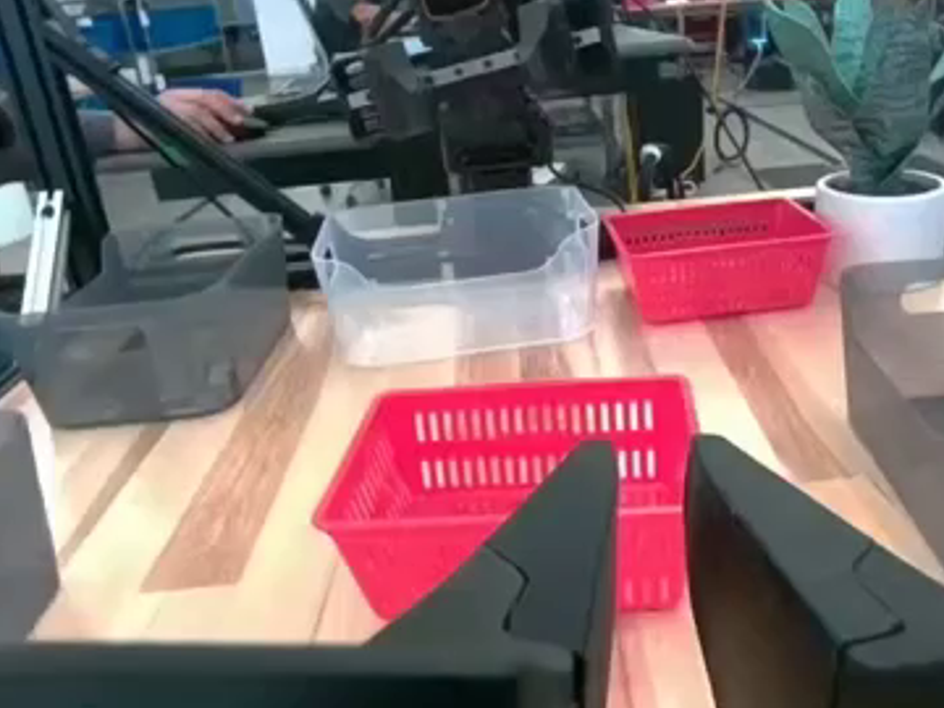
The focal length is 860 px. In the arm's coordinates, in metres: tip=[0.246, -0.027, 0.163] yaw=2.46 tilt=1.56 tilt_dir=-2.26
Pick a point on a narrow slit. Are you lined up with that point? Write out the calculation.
Narrow slit: at (649, 462)
Spot straight below the gripper: below the picture
Error right in the picture ≈ 0.020 m
Error up in the picture ≈ 0.274 m
Picture right, in the arm's axes = (cos(yaw), sin(yaw)) = (cos(2.46), sin(2.46)) = (-0.777, 0.630)
Picture up, in the arm's axes = (-sin(yaw), cos(yaw)) = (-0.630, -0.777)
Move = error right × picture right + error up × picture up = 0.020 × (-0.777, 0.630) + 0.274 × (-0.630, -0.777) = (-0.188, -0.200) m
New position = tip + move = (0.246, -0.027) + (-0.188, -0.200) = (0.058, -0.227) m
Distance to move = √((-0.188)² + (-0.200)²) = 0.274 m
Lined up (within 0.02 m)? 0.274 ≥ 0.02, so no
